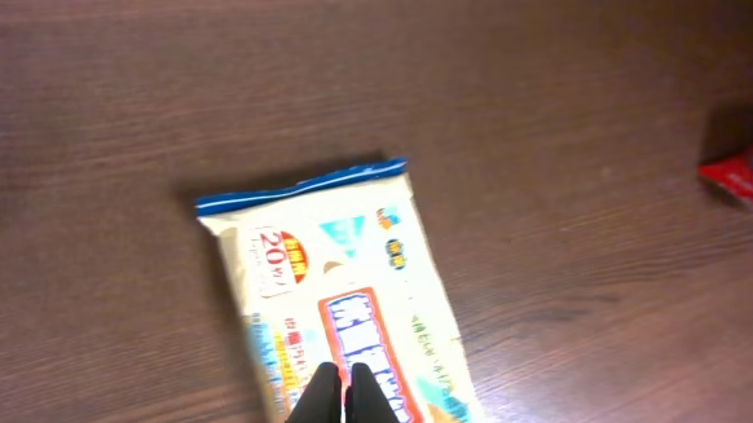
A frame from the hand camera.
Input: Is the snack bag at (340, 296) still farther away than 20 cm along the line the tool tip is pointing? Answer yes or no.
Output: no
